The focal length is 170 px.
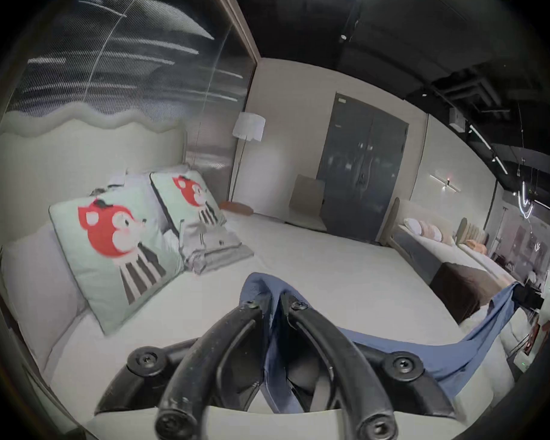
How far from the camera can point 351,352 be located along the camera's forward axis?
0.164 ft

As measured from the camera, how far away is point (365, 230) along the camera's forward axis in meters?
2.895

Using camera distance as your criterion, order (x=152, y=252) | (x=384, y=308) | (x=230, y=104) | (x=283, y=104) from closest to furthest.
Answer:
(x=152, y=252) → (x=384, y=308) → (x=230, y=104) → (x=283, y=104)

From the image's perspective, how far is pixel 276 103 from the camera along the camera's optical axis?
2346 millimetres

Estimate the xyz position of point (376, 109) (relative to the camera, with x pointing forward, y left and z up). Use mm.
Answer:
(2171, -1696, 1880)

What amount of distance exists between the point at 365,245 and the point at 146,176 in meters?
1.566

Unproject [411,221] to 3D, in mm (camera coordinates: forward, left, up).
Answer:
(2300, -2308, -18)

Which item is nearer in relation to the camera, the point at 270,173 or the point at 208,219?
the point at 208,219

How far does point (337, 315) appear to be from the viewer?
21.69 inches

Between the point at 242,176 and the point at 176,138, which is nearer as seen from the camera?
the point at 176,138

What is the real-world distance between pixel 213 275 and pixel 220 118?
1882 mm

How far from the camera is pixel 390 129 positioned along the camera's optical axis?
7.352 ft

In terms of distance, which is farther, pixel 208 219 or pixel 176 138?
pixel 176 138

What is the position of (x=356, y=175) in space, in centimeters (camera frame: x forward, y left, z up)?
(259.4, -136.7, 75.9)

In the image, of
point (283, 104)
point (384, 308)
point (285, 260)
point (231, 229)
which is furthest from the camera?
point (283, 104)

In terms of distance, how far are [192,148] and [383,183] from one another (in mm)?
2928

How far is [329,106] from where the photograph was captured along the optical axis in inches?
89.56

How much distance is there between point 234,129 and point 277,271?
1.801 meters

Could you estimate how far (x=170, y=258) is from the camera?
0.542 meters

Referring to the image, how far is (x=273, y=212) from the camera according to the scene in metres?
2.926

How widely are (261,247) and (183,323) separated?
0.577m

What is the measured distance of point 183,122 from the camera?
45.20 inches

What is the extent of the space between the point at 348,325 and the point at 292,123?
271.6 cm
